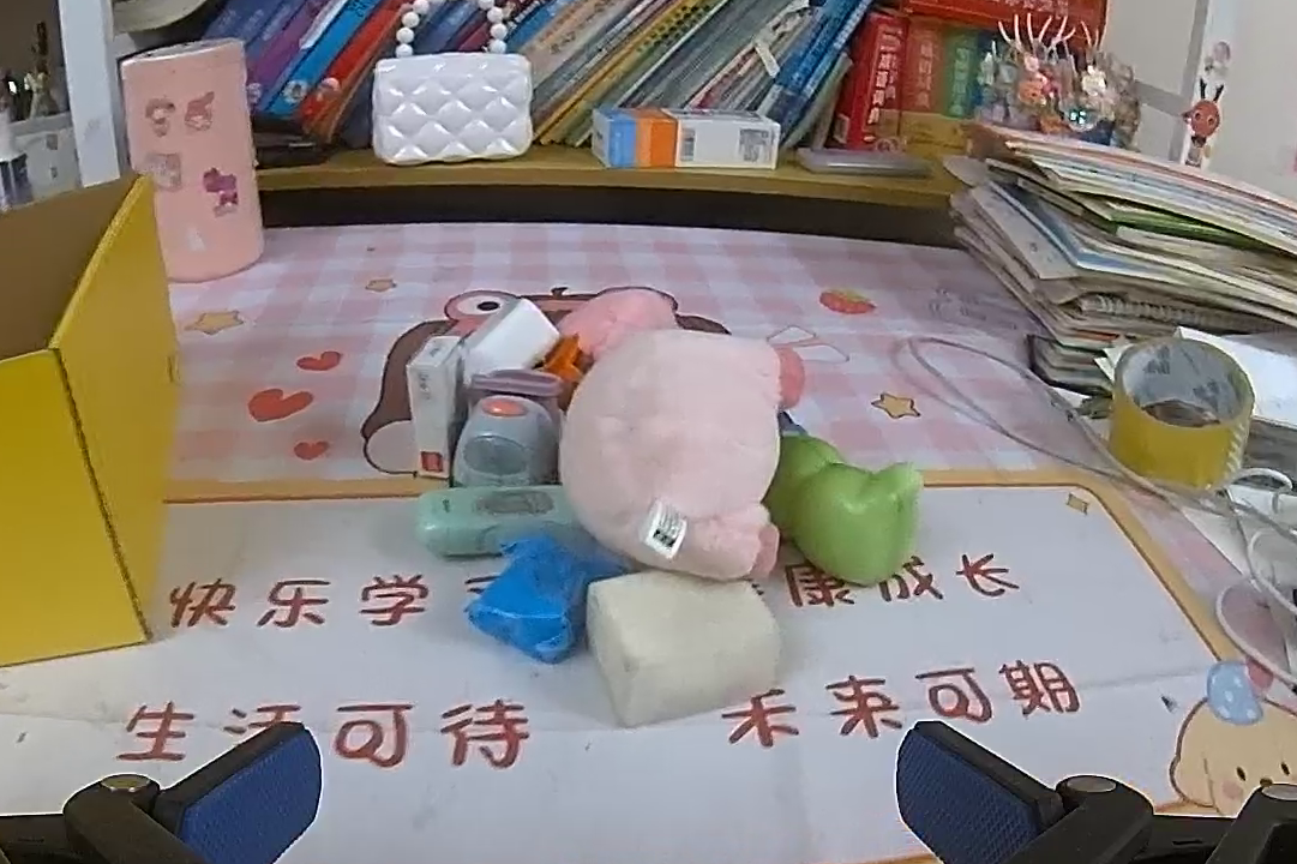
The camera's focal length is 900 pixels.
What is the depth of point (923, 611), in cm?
32.5
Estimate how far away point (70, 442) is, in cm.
24.2
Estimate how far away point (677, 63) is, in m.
0.67
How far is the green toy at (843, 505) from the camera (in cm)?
33.8
